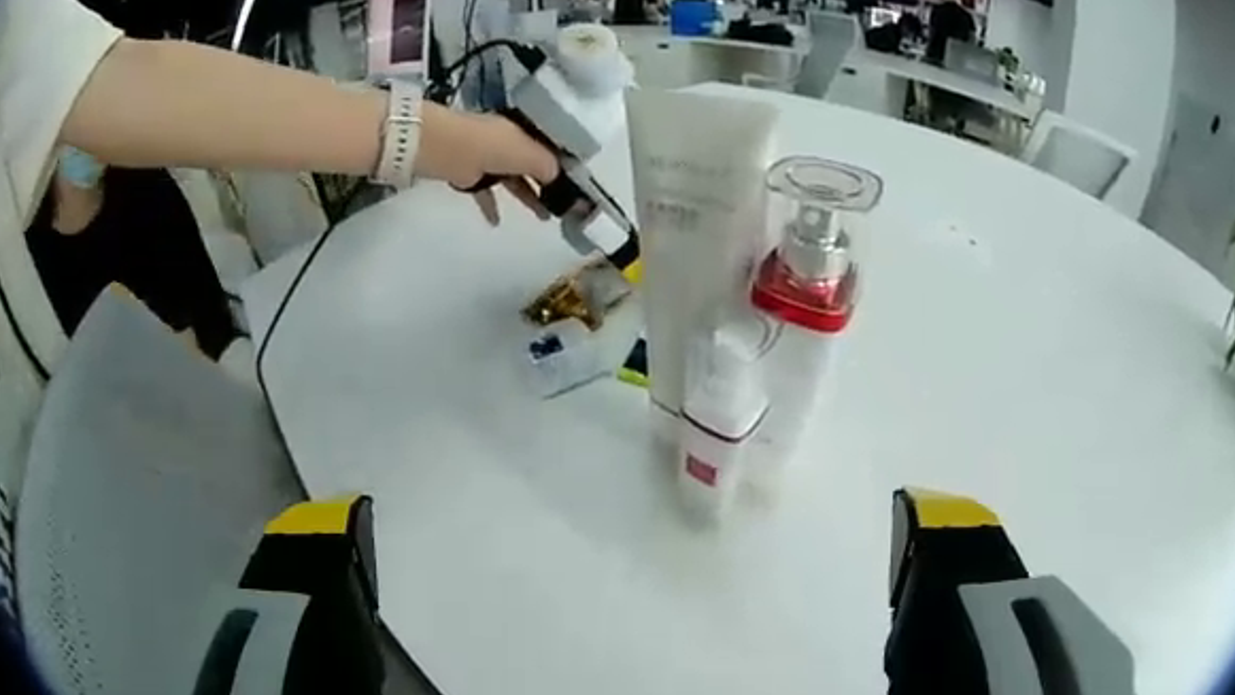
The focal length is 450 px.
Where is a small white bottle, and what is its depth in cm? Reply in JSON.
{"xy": [725, 394], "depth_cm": 15.0}
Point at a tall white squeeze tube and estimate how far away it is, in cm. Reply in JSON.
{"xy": [702, 149], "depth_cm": 14.9}
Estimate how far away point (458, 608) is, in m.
0.171
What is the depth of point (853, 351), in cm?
29.7
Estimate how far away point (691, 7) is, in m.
2.319
